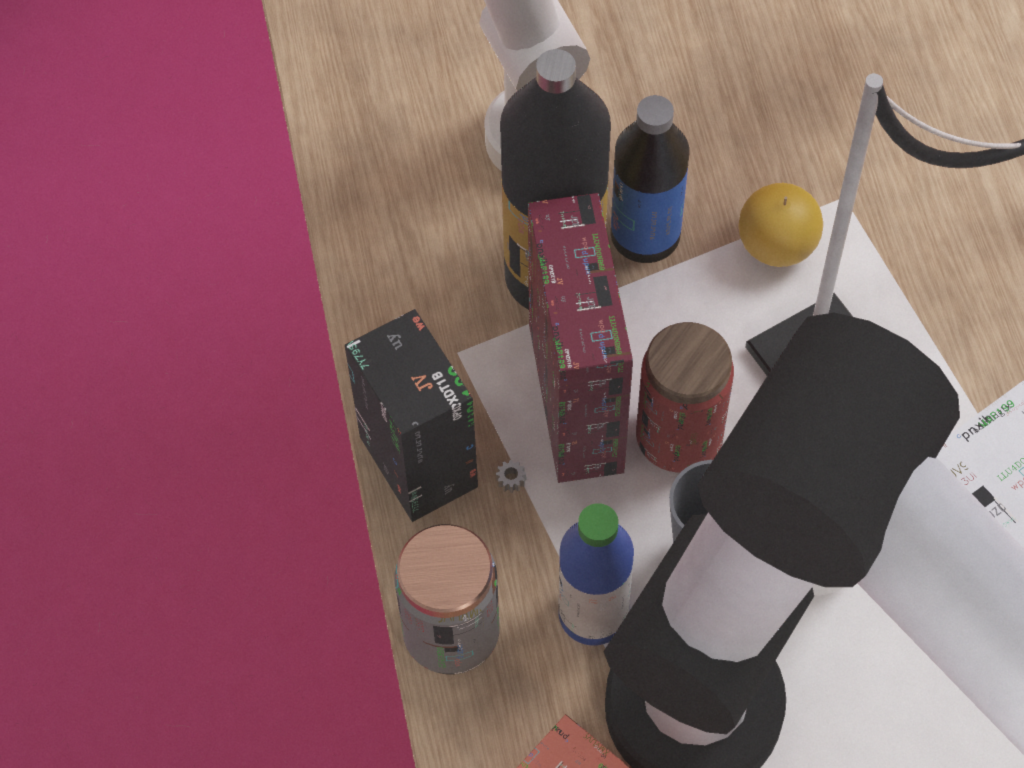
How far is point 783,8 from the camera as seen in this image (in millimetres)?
2068

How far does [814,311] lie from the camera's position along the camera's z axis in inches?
71.98

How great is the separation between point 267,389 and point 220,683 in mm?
411

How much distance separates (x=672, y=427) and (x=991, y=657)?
0.559 metres

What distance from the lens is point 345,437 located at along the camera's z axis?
2858 millimetres

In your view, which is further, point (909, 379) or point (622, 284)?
point (622, 284)

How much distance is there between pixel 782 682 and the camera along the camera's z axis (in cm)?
172.3

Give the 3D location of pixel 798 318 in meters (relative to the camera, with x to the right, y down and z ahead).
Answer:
(0.249, -0.057, 1.895)

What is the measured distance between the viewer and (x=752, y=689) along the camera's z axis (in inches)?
60.91

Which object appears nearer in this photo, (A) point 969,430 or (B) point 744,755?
(B) point 744,755

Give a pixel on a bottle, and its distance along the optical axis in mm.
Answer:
(649, 183), 1825 mm

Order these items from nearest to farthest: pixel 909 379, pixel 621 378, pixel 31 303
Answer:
pixel 909 379
pixel 621 378
pixel 31 303

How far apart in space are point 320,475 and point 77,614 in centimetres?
35.4

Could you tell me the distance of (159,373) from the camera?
290.5 centimetres

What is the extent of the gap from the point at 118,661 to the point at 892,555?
5.455ft

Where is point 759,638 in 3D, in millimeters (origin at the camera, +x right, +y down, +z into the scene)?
(168, 172, 1480)

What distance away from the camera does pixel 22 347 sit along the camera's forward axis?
292.6cm

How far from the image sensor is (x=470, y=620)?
5.469 ft
